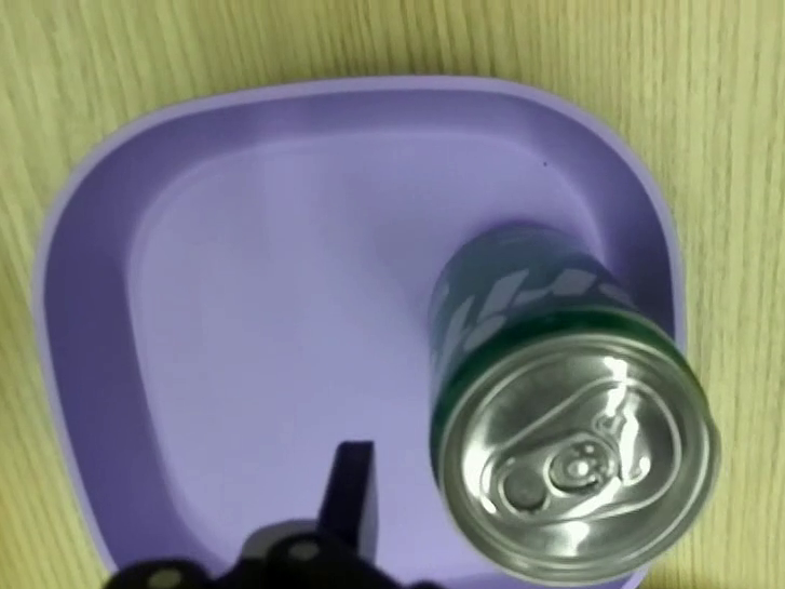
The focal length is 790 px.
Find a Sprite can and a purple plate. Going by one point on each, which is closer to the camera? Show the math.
Sprite can: at (573, 425), depth ≈ 14.9 cm
Purple plate: at (261, 219), depth ≈ 24.1 cm
Compare the depths: 14.9 < 24.1
Closer: Sprite can
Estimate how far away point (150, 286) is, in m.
0.25
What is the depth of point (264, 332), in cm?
25.3
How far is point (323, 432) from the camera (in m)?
0.27
